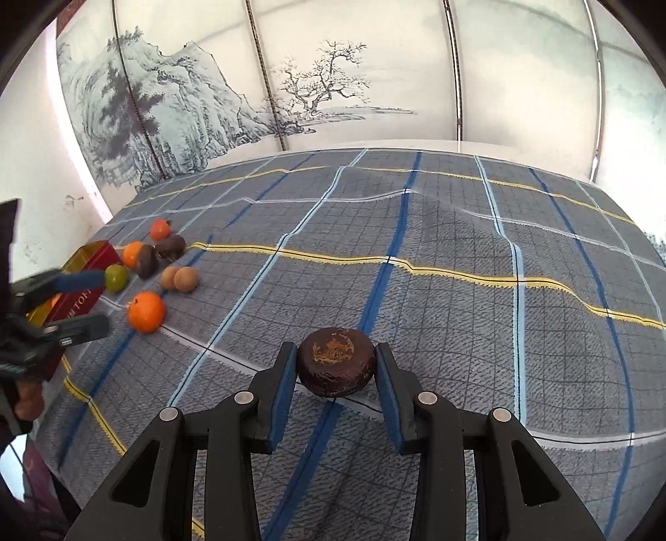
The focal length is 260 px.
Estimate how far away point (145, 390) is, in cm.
14.4
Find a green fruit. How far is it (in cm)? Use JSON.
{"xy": [116, 276], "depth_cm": 23.6}
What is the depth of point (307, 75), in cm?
50.5
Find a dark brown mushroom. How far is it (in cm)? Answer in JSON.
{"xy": [336, 359], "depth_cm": 10.5}
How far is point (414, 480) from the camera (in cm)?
8.7
